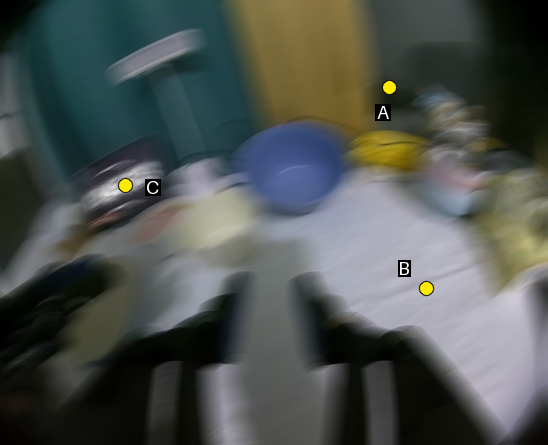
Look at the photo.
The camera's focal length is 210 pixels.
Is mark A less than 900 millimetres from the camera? yes
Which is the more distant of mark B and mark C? mark C
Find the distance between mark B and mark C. 588 millimetres
